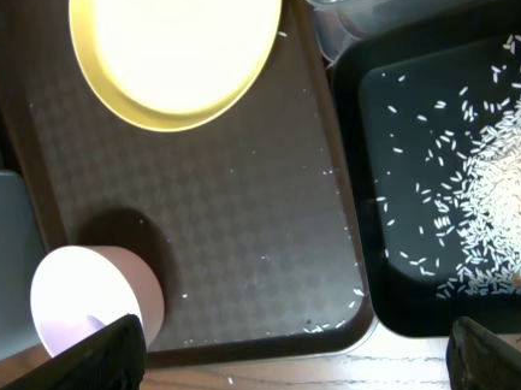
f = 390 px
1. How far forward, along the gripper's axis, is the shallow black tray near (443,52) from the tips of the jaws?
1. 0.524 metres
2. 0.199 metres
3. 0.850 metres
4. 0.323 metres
2
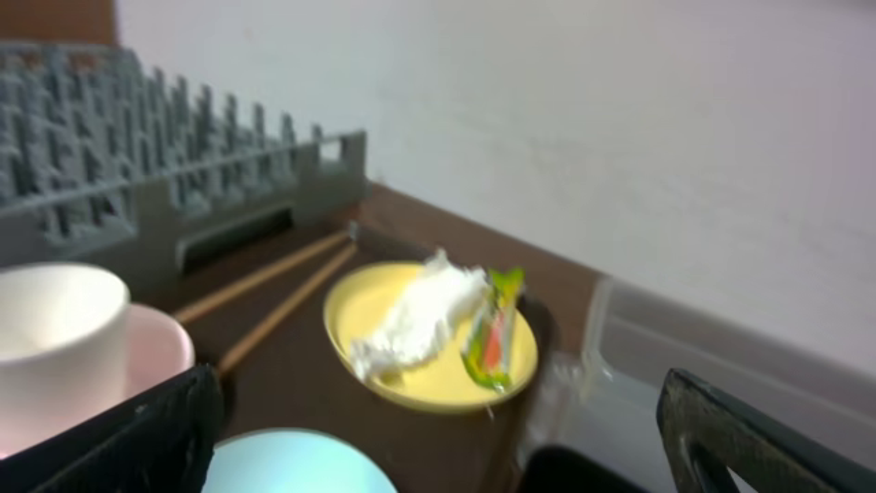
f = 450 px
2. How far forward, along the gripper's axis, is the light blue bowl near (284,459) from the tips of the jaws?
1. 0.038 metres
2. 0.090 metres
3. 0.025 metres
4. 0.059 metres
2
